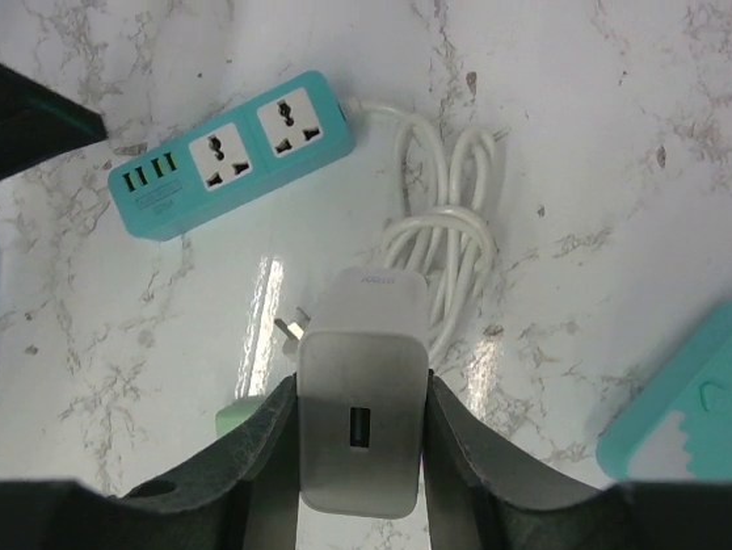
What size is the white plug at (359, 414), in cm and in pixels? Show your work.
Physical size: about 7.2 cm
Opposite edges: (352, 513), (371, 269)
Size in pixels = sqrt((371 - 352)^2 + (513 - 269)^2) = 245 px
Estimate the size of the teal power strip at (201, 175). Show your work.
Physical size: about 15.7 cm
Opposite edges: (121, 216), (338, 107)
Size in pixels = sqrt((338 - 121)^2 + (216 - 107)^2) = 243 px
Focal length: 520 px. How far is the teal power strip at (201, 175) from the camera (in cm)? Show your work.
Distance from the camera = focal length * physical size / size in pixels = 520 * 15.7 / 243 = 33.6 cm
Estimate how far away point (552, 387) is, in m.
0.339
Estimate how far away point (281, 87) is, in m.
0.317
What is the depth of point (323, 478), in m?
0.133
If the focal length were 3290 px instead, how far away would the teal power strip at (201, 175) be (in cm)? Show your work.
Distance from the camera = focal length * physical size / size in pixels = 3290 * 15.7 / 243 = 212.6 cm
